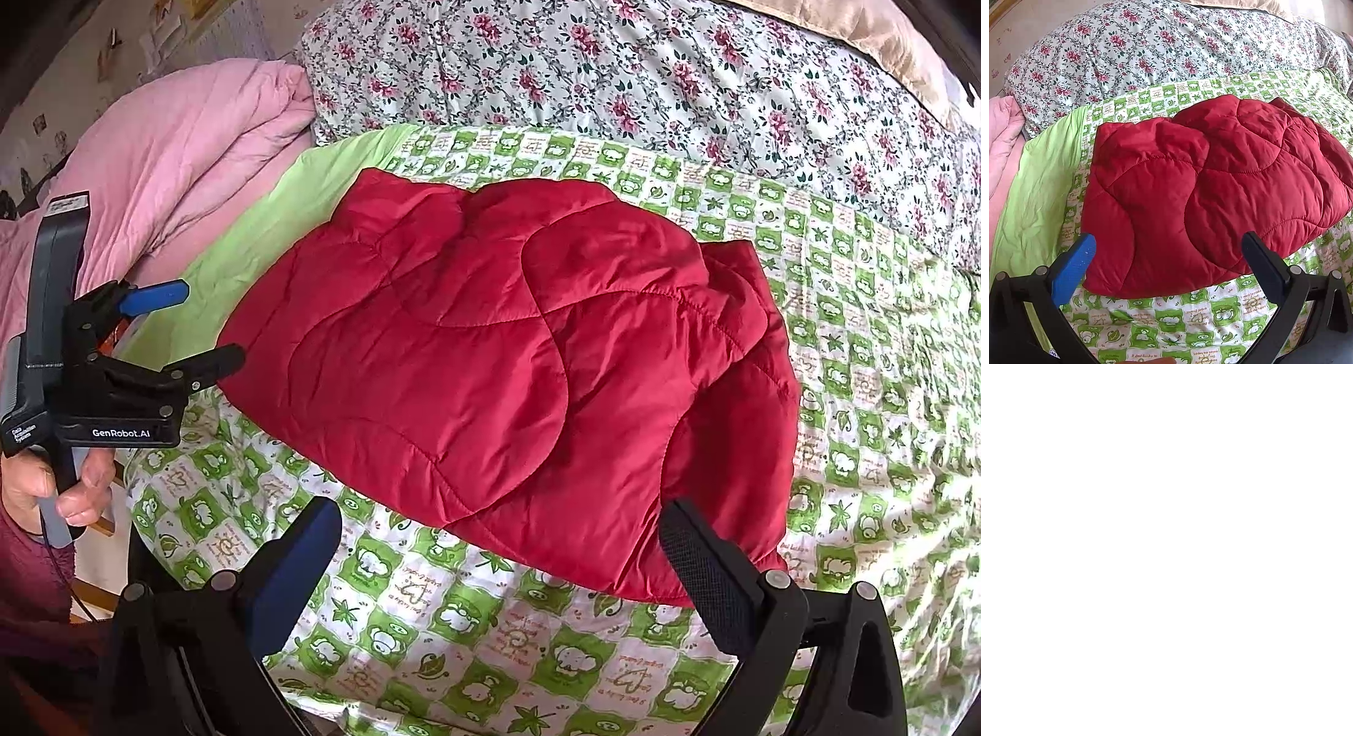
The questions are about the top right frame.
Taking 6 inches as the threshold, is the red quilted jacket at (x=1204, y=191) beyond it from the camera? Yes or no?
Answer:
yes
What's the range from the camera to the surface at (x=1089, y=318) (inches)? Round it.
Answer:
7 inches
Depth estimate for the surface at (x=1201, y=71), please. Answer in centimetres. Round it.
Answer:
49 centimetres
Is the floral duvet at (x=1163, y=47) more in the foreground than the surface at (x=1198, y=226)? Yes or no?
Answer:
no
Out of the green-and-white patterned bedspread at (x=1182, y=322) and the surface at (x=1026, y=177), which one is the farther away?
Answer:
the surface at (x=1026, y=177)
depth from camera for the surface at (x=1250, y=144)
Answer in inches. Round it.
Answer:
9 inches
